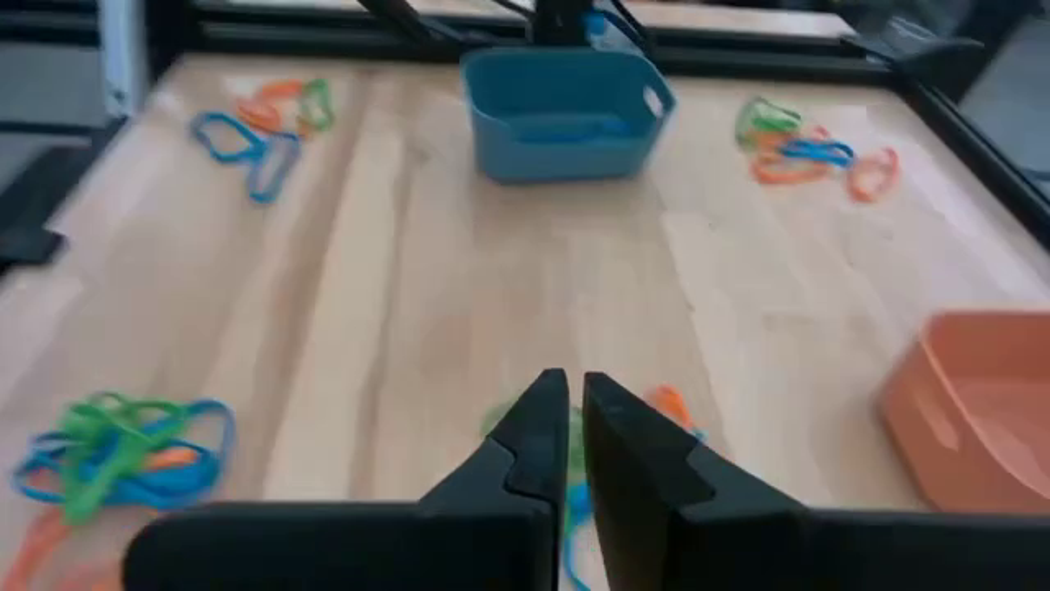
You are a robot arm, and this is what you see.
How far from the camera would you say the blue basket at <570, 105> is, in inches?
18.1 in from the camera.
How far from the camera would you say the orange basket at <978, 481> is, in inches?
9.3 in from the camera.
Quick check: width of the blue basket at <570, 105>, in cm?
It's about 14.6 cm across.
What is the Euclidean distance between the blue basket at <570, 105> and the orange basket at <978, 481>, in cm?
Roughly 37.2 cm.
